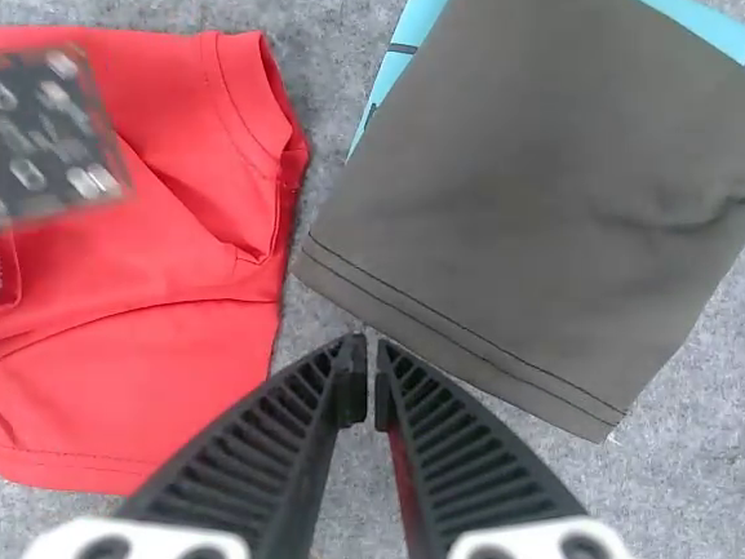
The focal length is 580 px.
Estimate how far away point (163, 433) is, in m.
0.268
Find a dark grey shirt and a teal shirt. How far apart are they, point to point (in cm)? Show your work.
Dark grey shirt: at (563, 180), depth ≈ 24.1 cm
Teal shirt: at (428, 25), depth ≈ 24.6 cm
Difference across the image ≈ 8.6 cm
Depth difference = 24.6 − 24.1 = 0.5 cm
Distance = √(difference across the image² + depth difference²) = √(8.6² + 0.5²) = 8.6 cm
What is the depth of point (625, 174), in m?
0.243
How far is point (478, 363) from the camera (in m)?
0.233
